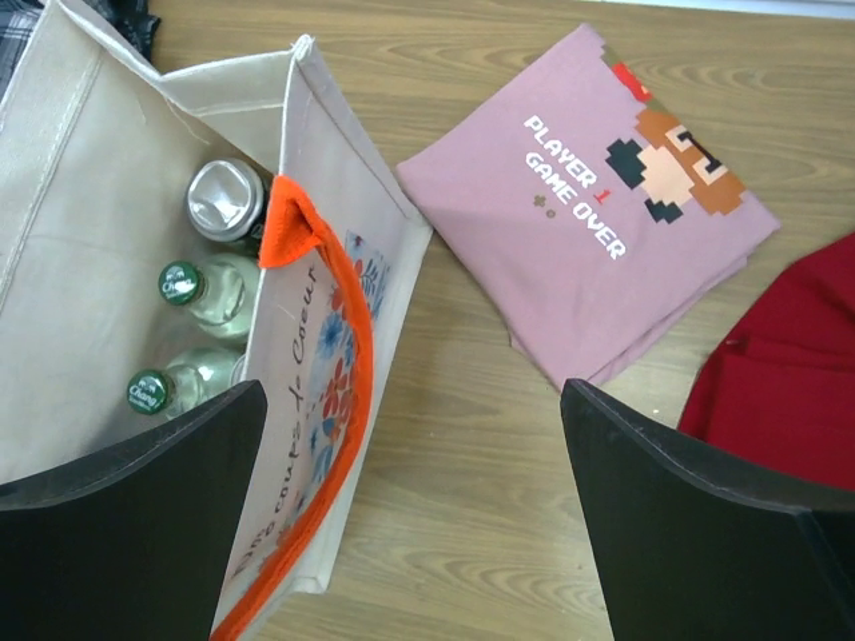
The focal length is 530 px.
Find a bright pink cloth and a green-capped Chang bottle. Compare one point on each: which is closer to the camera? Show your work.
Bright pink cloth: at (585, 210), depth ≈ 43.0 cm
Green-capped Chang bottle: at (218, 287), depth ≈ 33.5 cm
Depths: 33.5 < 43.0
Closer to the camera: green-capped Chang bottle
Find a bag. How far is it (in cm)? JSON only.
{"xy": [104, 136], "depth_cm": 27.7}
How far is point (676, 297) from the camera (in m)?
0.418
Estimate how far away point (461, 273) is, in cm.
46.2
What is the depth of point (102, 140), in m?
0.277
